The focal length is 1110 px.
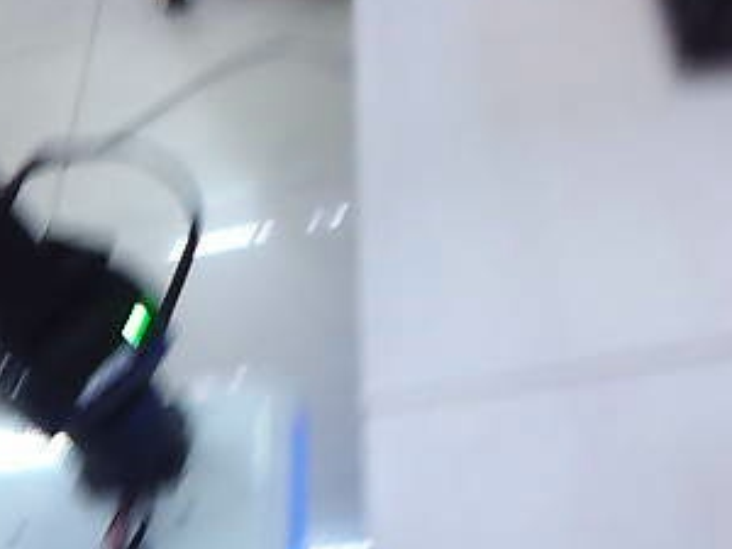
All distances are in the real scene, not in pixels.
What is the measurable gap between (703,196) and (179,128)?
159.4 centimetres

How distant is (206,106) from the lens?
2.10m

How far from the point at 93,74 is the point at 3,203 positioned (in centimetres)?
189.1

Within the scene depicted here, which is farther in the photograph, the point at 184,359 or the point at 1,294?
the point at 184,359

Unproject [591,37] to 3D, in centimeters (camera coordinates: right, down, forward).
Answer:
(13.9, -14.4, 70.9)

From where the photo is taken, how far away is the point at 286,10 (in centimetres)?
224.3

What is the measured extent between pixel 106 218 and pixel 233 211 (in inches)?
9.71

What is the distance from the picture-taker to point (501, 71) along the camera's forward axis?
2.329 ft

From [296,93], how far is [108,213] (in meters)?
0.40

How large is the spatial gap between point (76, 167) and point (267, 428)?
1621 mm

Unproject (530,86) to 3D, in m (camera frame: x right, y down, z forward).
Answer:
(0.100, -0.113, 0.693)

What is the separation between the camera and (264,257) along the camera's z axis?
5.877 ft

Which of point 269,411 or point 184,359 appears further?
point 184,359

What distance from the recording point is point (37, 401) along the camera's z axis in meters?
0.47

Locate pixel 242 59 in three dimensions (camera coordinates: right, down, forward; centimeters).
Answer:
(-23.6, -40.7, 217.3)

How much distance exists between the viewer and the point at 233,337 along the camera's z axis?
66.57 inches

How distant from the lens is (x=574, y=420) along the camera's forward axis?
520 millimetres

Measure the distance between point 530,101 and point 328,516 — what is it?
0.30m

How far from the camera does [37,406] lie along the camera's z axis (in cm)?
47.5

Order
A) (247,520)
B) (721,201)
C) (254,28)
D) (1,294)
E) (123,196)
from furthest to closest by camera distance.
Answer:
(254,28), (123,196), (721,201), (247,520), (1,294)

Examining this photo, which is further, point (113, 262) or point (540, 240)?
point (540, 240)

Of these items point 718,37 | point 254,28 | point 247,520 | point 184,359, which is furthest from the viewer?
point 254,28

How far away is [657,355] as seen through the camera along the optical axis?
0.53 meters
